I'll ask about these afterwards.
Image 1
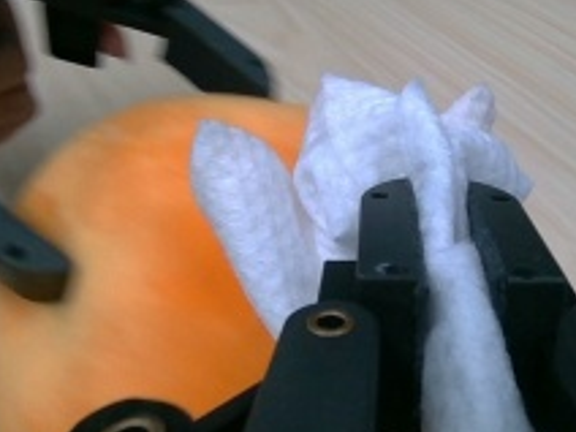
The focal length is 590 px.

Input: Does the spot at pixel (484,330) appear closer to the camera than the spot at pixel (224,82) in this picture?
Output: yep
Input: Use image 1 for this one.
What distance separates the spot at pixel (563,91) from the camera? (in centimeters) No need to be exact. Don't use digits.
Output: twenty-seven centimetres
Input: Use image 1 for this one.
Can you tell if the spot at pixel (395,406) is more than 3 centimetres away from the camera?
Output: yep
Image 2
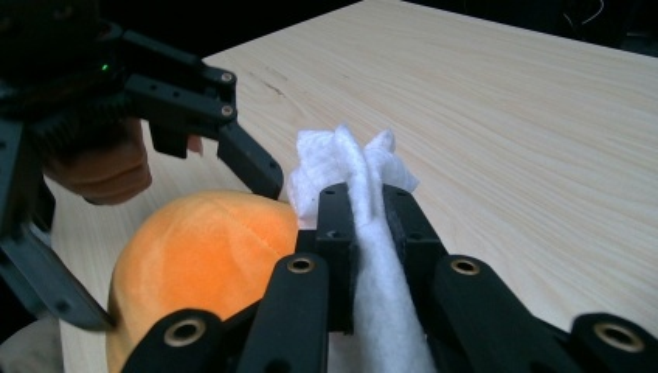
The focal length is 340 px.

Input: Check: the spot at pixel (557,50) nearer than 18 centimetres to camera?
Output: nope
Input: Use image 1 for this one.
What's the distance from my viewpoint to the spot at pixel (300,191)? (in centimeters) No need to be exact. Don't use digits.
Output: eleven centimetres
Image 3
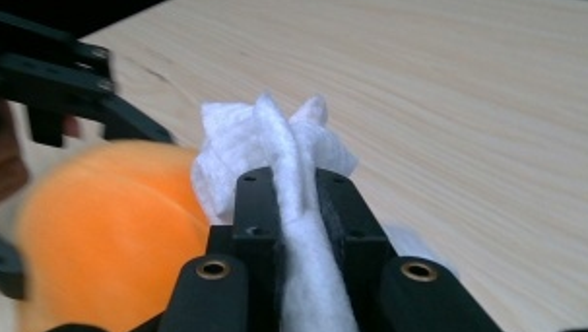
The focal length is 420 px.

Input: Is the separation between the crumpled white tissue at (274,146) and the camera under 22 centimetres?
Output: yep
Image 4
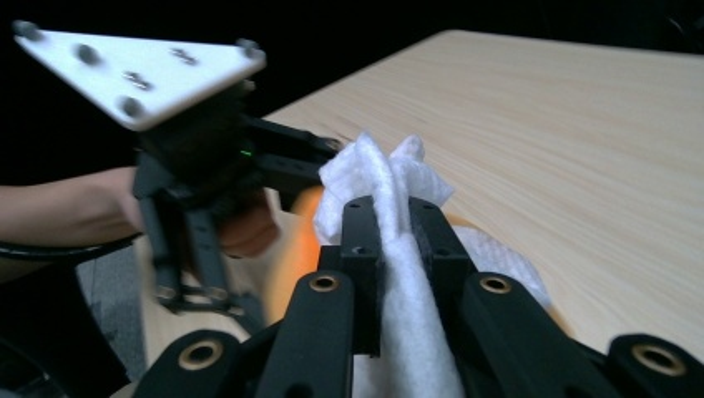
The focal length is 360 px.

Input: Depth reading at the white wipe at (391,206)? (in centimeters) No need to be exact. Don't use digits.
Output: nine centimetres
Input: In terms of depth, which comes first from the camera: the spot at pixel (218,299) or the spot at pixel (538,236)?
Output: the spot at pixel (218,299)
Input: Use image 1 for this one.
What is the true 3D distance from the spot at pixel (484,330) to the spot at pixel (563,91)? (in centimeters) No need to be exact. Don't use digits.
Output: twenty-four centimetres
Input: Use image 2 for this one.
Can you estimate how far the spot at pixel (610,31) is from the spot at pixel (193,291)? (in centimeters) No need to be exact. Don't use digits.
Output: one hundred ninety centimetres
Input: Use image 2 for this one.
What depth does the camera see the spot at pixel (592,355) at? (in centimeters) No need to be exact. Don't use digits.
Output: five centimetres
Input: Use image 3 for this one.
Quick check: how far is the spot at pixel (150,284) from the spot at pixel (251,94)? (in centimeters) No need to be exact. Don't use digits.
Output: twenty-nine centimetres
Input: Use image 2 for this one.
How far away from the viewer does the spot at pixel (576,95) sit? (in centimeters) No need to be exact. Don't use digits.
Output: thirty-four centimetres
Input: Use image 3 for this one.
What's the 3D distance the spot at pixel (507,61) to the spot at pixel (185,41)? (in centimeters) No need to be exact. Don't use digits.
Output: thirty-two centimetres
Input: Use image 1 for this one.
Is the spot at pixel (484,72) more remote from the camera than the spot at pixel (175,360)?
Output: yep
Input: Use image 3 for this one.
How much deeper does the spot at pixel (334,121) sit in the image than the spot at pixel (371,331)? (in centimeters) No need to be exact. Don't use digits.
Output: twenty-six centimetres
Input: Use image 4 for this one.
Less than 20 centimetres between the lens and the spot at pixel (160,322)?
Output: nope
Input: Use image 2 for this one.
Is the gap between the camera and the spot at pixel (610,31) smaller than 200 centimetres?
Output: yep
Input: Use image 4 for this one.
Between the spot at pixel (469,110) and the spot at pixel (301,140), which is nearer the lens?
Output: the spot at pixel (301,140)
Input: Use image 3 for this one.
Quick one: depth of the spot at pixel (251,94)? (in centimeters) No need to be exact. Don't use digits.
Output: thirty-seven centimetres
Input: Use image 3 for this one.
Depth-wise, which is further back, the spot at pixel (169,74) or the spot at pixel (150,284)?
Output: the spot at pixel (169,74)
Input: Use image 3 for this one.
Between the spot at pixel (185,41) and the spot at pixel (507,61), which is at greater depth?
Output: the spot at pixel (185,41)
